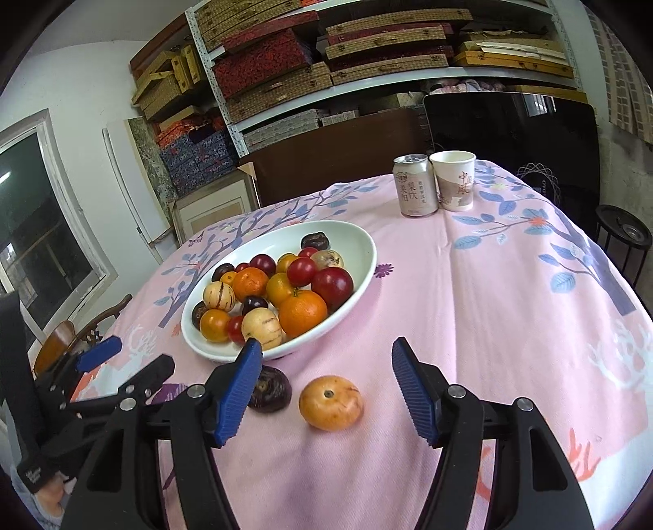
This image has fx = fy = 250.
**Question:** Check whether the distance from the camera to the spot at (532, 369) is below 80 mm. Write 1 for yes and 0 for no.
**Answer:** 0

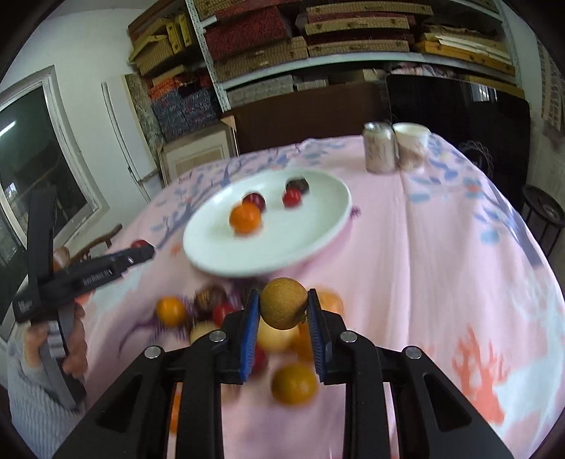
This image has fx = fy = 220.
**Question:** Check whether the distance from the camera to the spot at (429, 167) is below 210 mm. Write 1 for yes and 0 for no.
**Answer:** 0

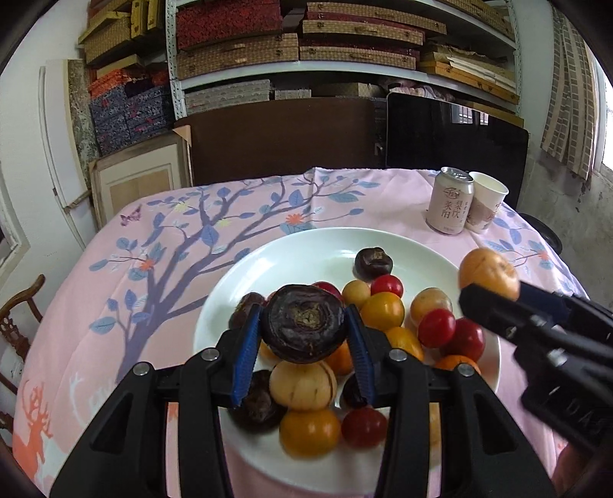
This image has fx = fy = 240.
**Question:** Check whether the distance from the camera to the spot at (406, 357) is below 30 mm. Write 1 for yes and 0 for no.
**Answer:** 0

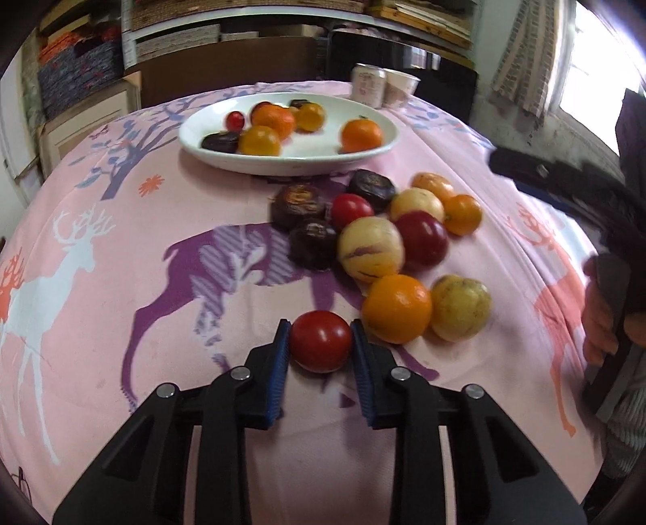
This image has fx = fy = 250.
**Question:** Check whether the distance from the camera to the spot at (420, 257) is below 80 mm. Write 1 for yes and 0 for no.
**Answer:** 0

